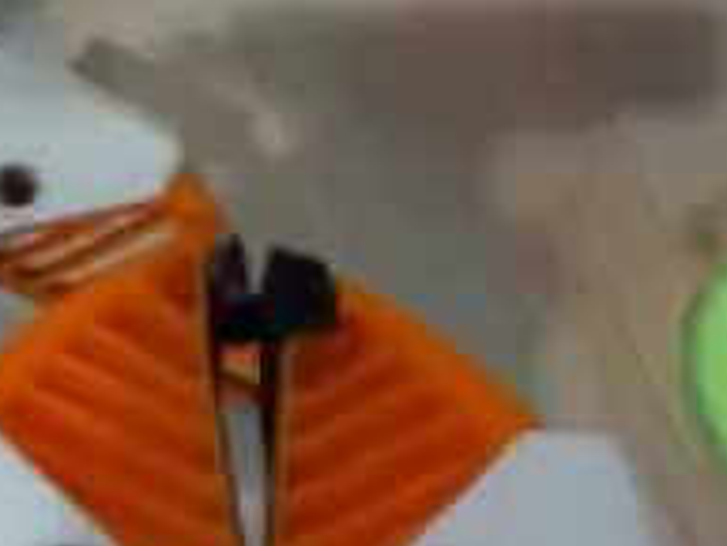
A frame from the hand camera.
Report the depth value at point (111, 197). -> 25.4 cm
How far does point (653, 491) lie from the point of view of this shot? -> 45.8 cm
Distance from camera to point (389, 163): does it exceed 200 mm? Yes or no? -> yes
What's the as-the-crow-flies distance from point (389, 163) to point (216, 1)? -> 7.4 cm
